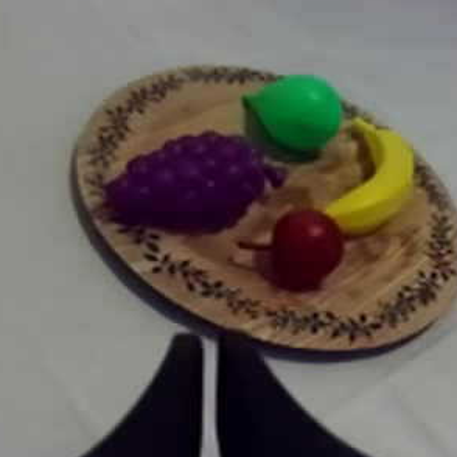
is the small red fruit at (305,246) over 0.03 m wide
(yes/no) Yes
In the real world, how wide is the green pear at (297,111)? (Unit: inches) 2.9 in
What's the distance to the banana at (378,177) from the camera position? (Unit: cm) 46.9 cm
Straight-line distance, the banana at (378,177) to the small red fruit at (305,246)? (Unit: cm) 11.9 cm
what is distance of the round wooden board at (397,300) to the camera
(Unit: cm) 41.8 cm
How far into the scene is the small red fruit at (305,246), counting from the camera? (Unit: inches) 15.5 in
